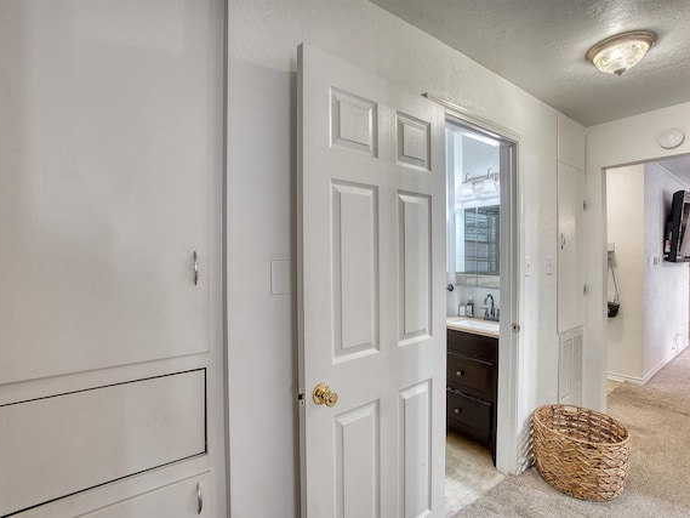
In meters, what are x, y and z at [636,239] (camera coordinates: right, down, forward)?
(3.10, -0.21, 3.74)

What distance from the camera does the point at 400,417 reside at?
1417mm

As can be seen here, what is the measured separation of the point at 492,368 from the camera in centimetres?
235

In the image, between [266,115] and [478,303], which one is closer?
[266,115]

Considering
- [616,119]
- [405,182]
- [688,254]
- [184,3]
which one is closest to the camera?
[184,3]

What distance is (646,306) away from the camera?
3.78 metres

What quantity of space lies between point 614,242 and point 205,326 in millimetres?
4442

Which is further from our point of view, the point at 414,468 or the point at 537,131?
the point at 537,131

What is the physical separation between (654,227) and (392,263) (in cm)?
426

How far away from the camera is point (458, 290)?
3.25 meters

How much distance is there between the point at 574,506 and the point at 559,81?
95.2 inches

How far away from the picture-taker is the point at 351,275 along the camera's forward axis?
48.7 inches

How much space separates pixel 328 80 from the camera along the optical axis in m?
1.17

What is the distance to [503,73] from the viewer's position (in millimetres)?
2019

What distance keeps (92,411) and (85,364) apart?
0.13 meters

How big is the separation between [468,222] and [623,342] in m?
2.35

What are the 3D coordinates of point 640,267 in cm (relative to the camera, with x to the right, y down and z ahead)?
(314, 9, 372)

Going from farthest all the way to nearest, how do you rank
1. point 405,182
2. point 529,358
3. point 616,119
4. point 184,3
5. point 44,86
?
point 616,119 > point 529,358 > point 405,182 > point 184,3 > point 44,86

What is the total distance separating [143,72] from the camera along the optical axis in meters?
0.99

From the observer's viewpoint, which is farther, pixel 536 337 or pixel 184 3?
pixel 536 337

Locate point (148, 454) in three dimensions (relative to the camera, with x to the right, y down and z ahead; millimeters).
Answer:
(-543, 540, 993)

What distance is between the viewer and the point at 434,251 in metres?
1.52

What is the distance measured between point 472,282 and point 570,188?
3.45 feet
